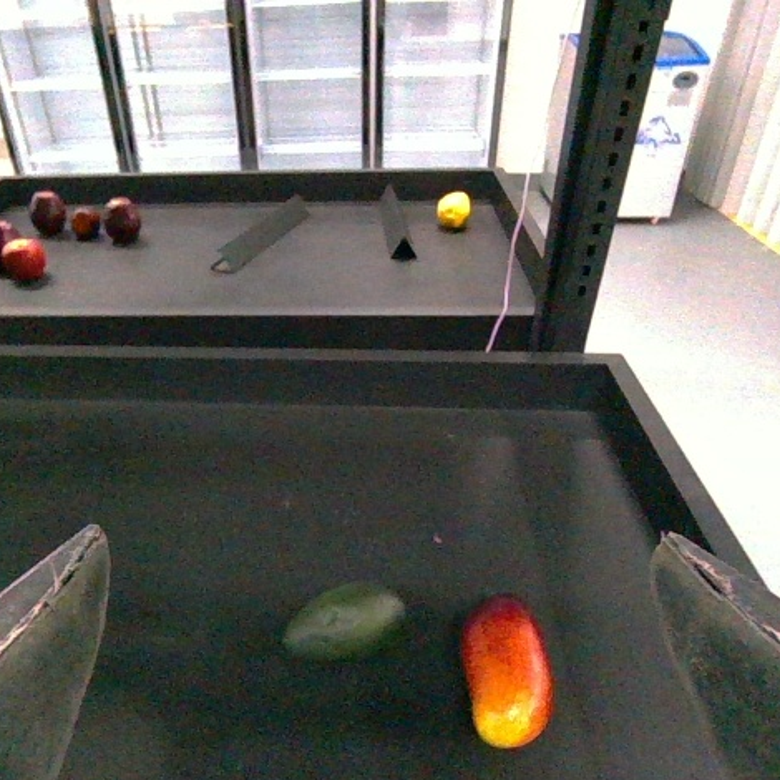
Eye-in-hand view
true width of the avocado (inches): 2
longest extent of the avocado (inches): 3
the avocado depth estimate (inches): 20
